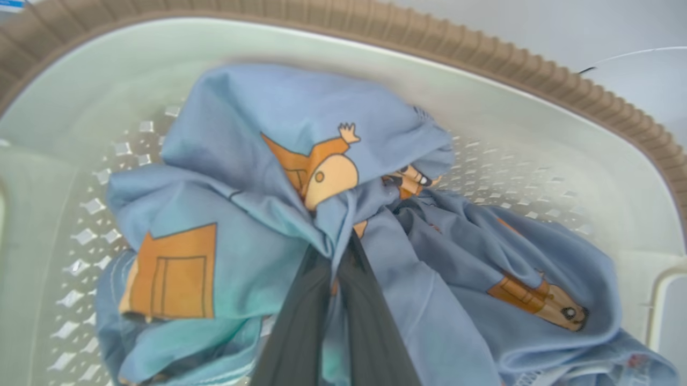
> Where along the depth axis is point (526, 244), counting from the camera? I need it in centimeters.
About 14.6 centimeters.
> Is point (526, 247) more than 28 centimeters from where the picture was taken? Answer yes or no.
no
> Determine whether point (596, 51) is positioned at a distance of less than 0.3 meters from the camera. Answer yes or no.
yes
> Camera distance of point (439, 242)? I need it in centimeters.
Point (439, 242) sits about 14.2 centimeters away.
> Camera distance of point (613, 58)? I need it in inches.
5.8 inches, roughly.
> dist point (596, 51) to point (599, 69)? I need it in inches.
Around 1.0 inches.
